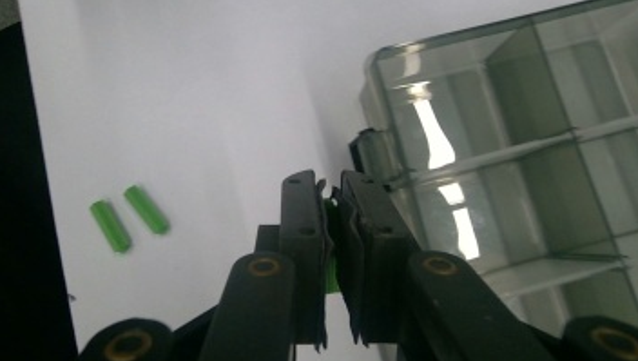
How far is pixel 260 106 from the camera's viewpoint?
186 mm

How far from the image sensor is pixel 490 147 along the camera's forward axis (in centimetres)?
19.0

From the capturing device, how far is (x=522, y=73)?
0.551ft

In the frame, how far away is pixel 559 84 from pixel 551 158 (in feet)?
0.179

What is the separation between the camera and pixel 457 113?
7.54 inches

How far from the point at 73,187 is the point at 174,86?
0.219 feet

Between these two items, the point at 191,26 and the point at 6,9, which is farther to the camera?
the point at 6,9

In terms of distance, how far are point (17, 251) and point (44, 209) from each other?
0.106 ft

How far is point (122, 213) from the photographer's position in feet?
0.574

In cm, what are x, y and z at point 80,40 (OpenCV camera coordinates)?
(-11.7, -6.8, 18.4)

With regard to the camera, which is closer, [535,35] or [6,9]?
[535,35]

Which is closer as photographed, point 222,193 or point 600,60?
point 222,193

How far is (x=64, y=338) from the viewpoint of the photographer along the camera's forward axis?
0.811ft

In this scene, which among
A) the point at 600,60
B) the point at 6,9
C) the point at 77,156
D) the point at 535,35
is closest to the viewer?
the point at 535,35

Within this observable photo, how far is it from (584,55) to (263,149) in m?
0.163

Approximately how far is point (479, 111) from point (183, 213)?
147 millimetres

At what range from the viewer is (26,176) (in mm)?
270

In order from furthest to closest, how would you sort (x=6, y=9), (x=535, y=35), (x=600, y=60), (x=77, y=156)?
1. (x=6, y=9)
2. (x=600, y=60)
3. (x=77, y=156)
4. (x=535, y=35)

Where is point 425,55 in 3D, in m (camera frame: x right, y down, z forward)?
(0.043, -0.051, 0.163)

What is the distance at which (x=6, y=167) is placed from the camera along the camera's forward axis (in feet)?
0.879

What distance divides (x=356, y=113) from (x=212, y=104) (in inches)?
2.69

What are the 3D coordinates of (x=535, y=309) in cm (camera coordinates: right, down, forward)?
(9.6, 5.7, 18.1)

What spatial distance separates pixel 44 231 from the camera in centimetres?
26.6
